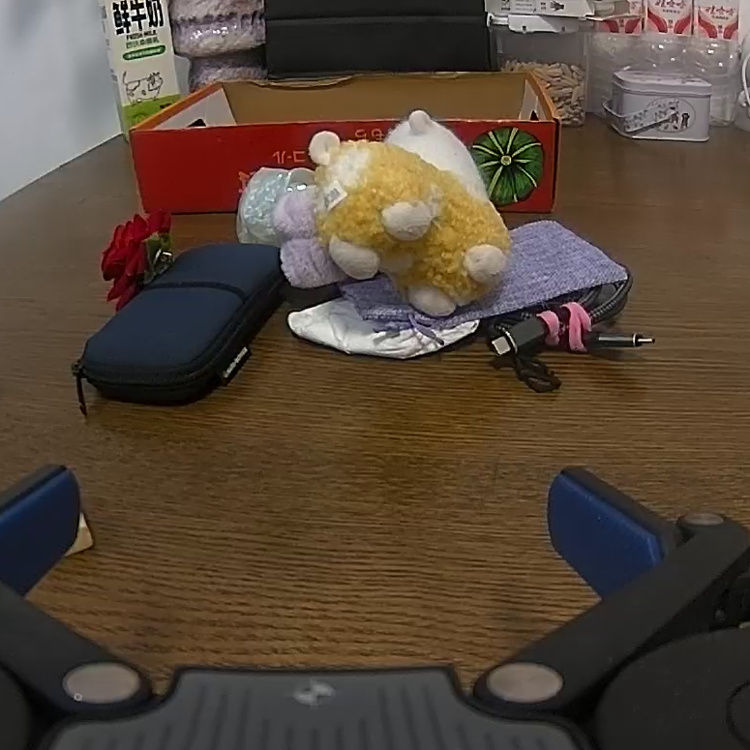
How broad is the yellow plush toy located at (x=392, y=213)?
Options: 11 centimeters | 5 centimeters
5 centimeters
